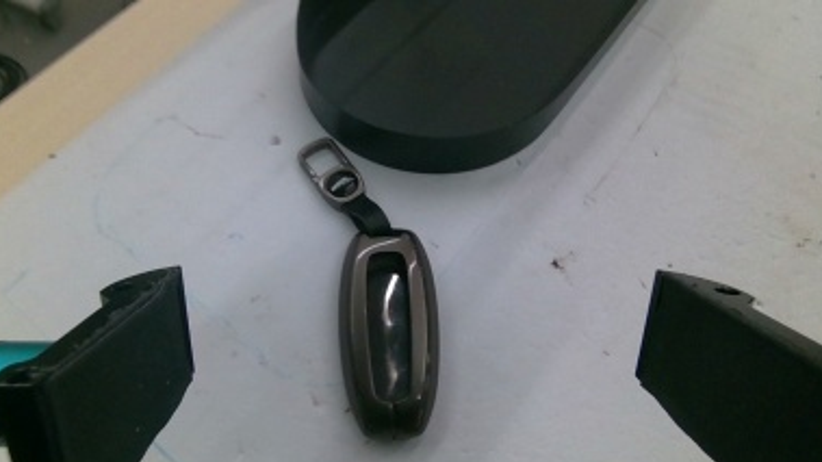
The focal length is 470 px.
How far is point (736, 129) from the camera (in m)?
0.245
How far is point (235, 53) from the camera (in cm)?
27.8
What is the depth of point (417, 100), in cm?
25.8
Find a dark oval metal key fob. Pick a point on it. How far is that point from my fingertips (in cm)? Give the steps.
Where the fingertips would meet: pixel (406, 291), depth ≈ 11.4 cm
Dark oval metal key fob: pixel (387, 313), depth ≈ 19.4 cm
Ahead = object depth - fingertip depth = 19.4 - 11.4 = 8.0 cm
Right of the fingertips ≈ -0.1 cm
Down from the fingertips ≈ 1.4 cm
Straight-line distance = sqrt(ahead^2 + right^2 + down^2) = sqrt(8.0^2 + (-0.1)^2 + 1.4^2) = 8.1 cm
